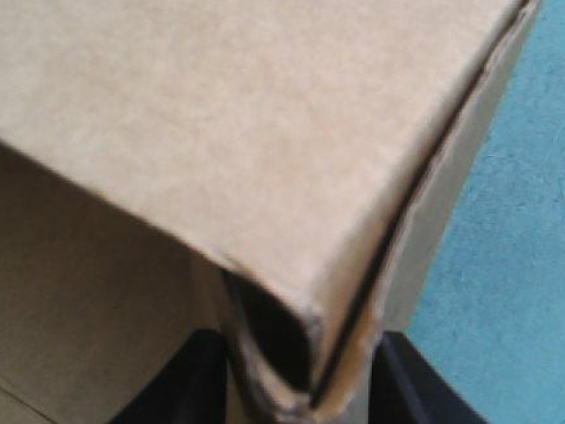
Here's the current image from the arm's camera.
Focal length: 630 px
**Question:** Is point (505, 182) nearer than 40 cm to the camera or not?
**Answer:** Yes.

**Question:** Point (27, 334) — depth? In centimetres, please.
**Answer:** 25.0 cm.

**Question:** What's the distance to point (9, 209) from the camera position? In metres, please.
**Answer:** 0.254 m.

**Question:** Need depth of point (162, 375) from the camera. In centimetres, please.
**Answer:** 9.9 cm.

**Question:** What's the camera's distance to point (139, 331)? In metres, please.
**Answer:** 0.252 m.

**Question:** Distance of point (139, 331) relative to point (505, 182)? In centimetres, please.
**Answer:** 17.2 cm.

